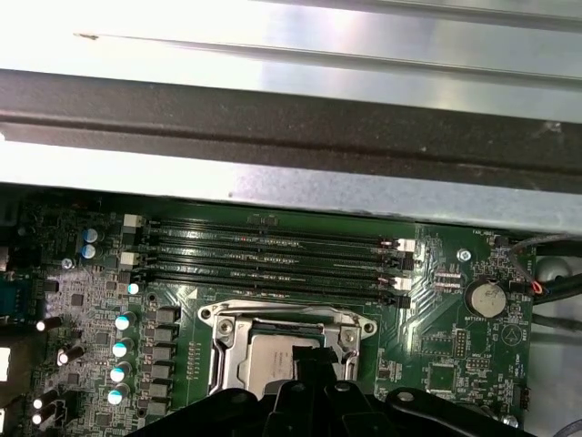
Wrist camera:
Input: How far off is the round coin battery at (484, 295) from whoever took this picture?
[1] 20.3 cm [2] 14.0 cm [3] 9.7 cm
Output: [1]
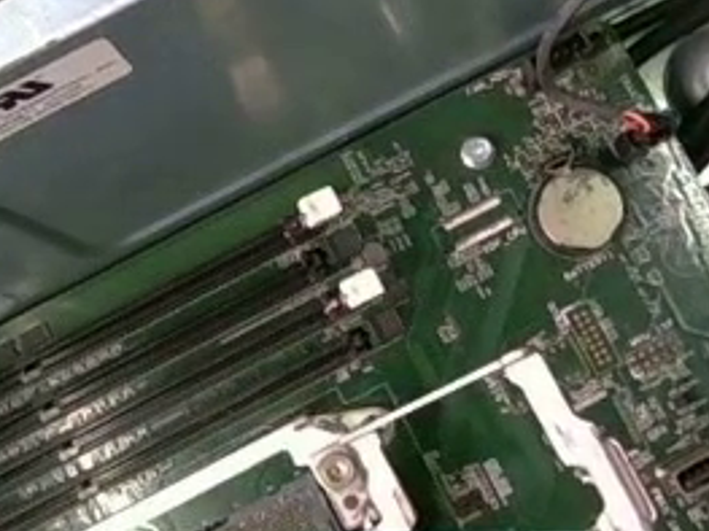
Input: How far off is the spot at pixel (518, 481) from whoever took this picture?
[1] 24.8 cm [2] 12.9 cm [3] 47.8 cm
Output: [1]
